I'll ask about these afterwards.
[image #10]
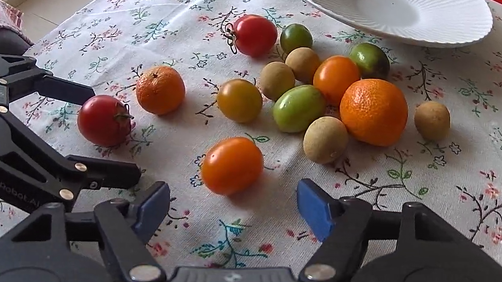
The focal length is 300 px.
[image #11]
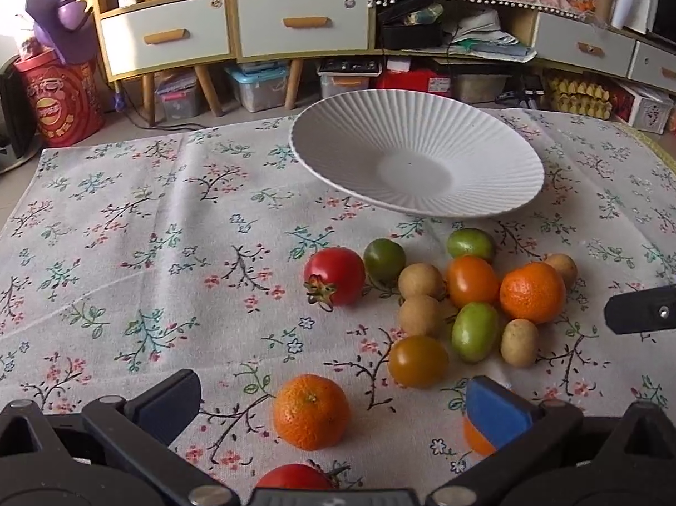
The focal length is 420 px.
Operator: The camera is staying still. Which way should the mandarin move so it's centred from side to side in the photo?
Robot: Left.
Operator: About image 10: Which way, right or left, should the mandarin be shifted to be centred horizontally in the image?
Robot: Right.
